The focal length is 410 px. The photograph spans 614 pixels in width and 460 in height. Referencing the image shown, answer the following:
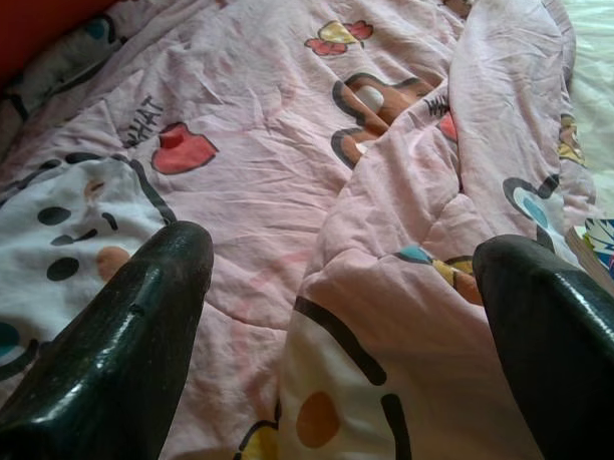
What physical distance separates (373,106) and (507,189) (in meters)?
0.187

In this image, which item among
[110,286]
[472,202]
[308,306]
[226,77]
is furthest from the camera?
[226,77]

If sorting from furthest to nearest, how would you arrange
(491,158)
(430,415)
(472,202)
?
(491,158) → (472,202) → (430,415)

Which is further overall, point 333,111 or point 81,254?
point 333,111

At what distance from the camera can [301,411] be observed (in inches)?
9.24

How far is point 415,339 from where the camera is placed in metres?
0.209

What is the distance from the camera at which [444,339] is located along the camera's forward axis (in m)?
0.202

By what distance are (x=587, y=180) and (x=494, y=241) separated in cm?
33.2

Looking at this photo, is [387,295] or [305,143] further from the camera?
[305,143]

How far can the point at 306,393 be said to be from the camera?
235mm

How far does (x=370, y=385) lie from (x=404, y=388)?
1.8cm

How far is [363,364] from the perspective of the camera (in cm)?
22.5

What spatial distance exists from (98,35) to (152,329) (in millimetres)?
609

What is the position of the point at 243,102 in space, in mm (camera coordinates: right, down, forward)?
(-69, -138, 438)

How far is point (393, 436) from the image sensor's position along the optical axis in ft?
0.713

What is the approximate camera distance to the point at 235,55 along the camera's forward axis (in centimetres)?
47.4

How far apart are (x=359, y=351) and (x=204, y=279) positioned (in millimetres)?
150

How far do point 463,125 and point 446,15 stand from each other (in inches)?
12.24

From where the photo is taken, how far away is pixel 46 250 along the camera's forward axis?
12.15 inches

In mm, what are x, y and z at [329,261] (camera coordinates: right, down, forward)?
(14, 20, 255)

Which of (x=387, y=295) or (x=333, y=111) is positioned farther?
(x=333, y=111)

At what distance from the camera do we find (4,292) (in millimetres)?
288

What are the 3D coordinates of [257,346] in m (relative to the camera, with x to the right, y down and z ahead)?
(-0.033, 0.078, 0.271)
